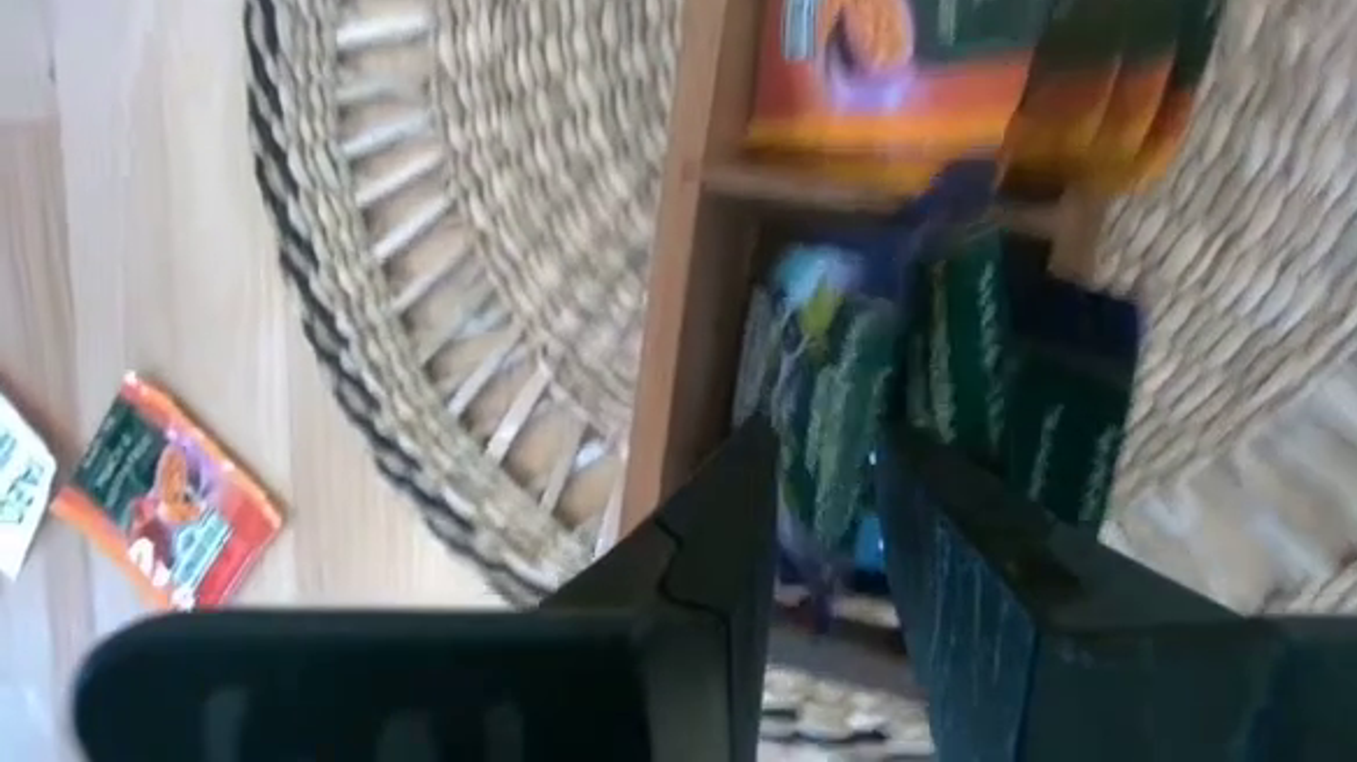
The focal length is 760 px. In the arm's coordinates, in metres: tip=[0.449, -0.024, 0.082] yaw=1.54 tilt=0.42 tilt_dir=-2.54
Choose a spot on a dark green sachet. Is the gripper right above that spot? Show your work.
Dark green sachet: pixel (844, 403)
Spot straight below the gripper: (834, 457)
Offset right in the picture ≈ 0.002 m
Offset up in the picture ≈ 0.009 m
Picture right, in the arm's axes = (cos(yaw), sin(yaw)) = (cos(1.54), sin(1.54)) = (0.031, 1.000)
Picture up, in the arm's axes = (-sin(yaw), cos(yaw)) = (-1.000, 0.031)
Move = offset right * picture right + offset up * picture up = 0.002 * (0.031, 1.000) + 0.009 * (-1.000, 0.031) = (-0.009, 0.002) m
Target = tip + move = (0.449, -0.024) + (-0.009, 0.002) = (0.440, -0.022) m
Length of the move = sqrt((-0.009)^2 + 0.002^2) = 0.009 m
Lined up (within 0.02 m)? 0.009 < 0.02, so yes
